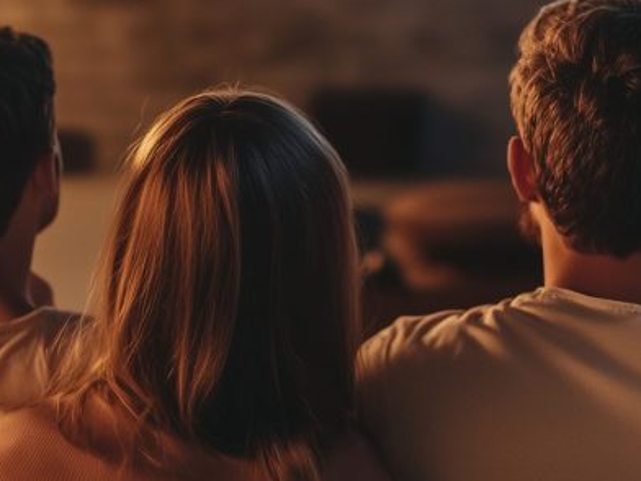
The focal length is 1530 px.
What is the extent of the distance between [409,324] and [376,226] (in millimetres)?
2630

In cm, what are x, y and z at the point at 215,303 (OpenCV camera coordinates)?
(-9, 5, 133)

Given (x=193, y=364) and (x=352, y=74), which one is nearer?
(x=193, y=364)

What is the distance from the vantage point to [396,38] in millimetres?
6334

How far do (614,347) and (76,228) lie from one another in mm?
4356

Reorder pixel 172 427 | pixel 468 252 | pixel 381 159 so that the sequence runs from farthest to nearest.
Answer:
pixel 381 159 → pixel 468 252 → pixel 172 427

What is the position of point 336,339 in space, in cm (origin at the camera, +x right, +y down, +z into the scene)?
(1, 9, 140)

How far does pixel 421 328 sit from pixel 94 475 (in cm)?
35

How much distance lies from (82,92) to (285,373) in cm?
525

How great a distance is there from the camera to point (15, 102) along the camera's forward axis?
65.4 inches

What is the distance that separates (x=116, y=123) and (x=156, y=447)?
5270mm

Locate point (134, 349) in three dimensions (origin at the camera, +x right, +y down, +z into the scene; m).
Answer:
(-0.16, 0.09, 1.34)

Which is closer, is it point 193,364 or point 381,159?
point 193,364

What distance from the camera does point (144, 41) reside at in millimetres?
6403

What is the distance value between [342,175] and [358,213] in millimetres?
2609

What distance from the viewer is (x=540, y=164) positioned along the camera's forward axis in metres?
1.49

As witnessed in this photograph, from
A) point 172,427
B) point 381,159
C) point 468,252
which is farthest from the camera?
point 381,159

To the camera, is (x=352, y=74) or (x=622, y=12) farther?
(x=352, y=74)

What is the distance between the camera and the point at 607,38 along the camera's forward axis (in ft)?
4.74

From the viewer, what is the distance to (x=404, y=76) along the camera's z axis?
20.9 ft

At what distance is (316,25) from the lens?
6.34 metres

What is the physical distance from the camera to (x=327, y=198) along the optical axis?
4.49ft

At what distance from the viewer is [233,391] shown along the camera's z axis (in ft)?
4.35
